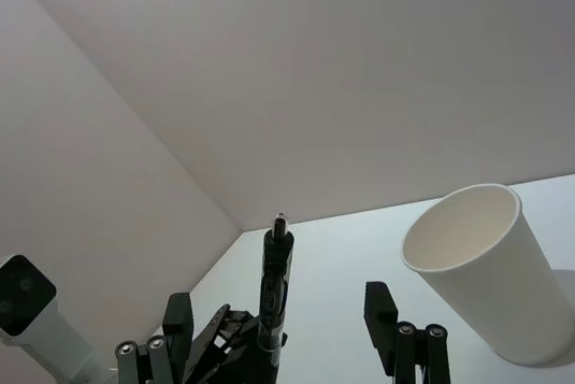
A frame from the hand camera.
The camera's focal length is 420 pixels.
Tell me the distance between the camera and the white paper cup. 26.6 cm
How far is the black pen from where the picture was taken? 16.6 cm
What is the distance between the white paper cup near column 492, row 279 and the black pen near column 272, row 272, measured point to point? 17.5 cm
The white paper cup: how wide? 7.1 cm
